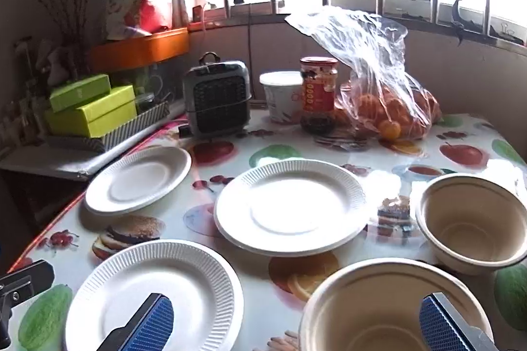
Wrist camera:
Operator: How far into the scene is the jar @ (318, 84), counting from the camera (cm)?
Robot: Roughly 47.1 centimetres
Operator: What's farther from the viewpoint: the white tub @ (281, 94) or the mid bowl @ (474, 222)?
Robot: The white tub
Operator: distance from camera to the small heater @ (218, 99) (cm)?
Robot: Roughly 47.9 centimetres
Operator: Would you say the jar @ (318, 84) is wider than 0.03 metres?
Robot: Yes
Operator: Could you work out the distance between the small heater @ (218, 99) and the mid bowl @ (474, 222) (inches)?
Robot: Roughly 17.1 inches
